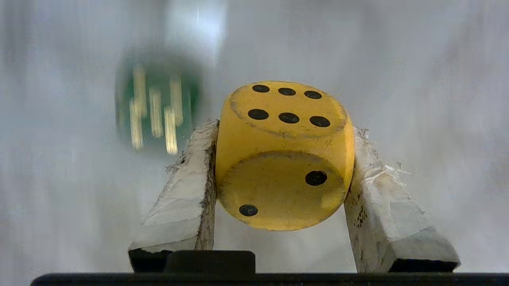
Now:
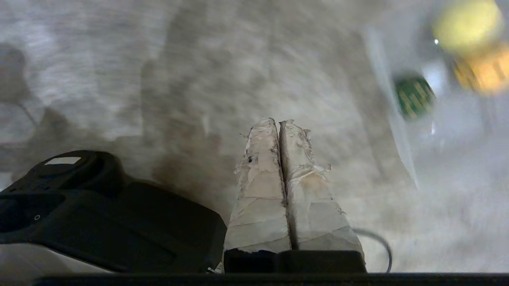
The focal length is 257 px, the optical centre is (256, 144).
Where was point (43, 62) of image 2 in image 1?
out of view
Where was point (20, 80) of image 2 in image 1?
out of view
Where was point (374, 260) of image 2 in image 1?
out of view
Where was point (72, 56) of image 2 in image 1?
out of view
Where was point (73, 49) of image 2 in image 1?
out of view
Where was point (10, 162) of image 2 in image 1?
out of view
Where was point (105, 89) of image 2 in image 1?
out of view
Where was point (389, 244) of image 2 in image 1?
out of view
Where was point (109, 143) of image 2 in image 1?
out of view
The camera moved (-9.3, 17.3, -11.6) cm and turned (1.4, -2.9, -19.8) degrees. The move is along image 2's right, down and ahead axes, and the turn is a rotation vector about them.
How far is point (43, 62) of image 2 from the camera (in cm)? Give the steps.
In image 1: out of view, so can't triangulate
Depth by eye ~ 40.3 cm
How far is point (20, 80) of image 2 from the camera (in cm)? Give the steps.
In image 1: out of view, so can't triangulate
Depth by eye ~ 41.8 cm
